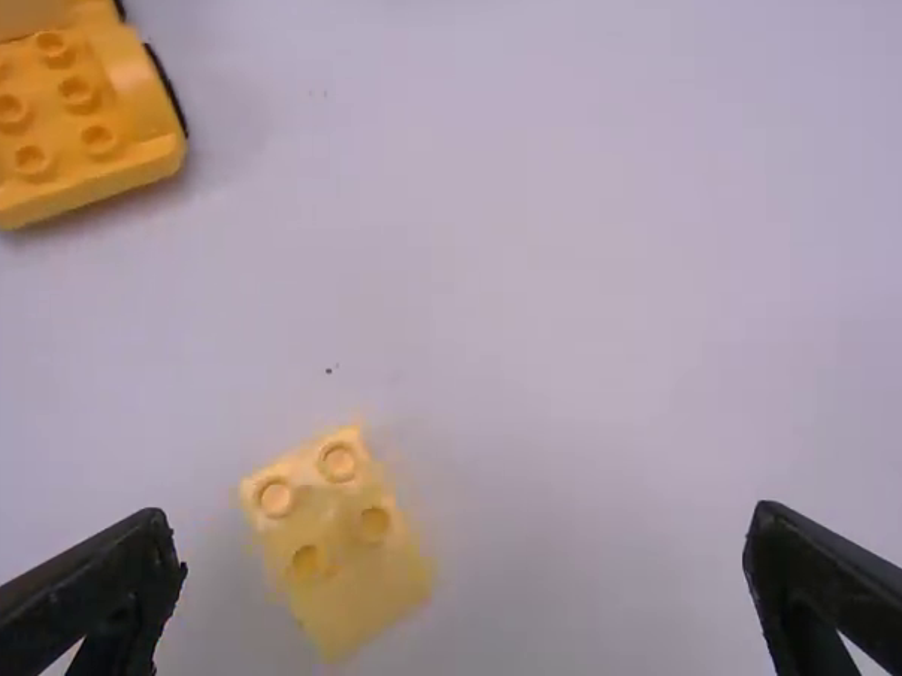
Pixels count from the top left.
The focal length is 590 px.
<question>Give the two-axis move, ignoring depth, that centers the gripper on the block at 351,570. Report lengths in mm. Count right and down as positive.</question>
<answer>-24, +34</answer>
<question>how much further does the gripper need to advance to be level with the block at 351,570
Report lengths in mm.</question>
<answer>23</answer>
